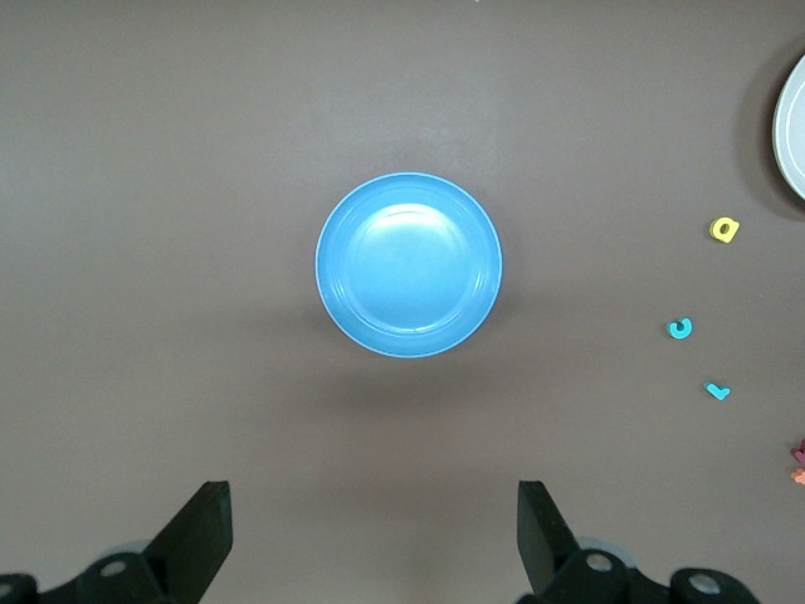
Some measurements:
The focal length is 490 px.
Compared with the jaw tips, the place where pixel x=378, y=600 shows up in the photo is lower.
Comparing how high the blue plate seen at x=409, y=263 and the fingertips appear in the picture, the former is higher.
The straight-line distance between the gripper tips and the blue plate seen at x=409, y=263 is 39.0 cm.
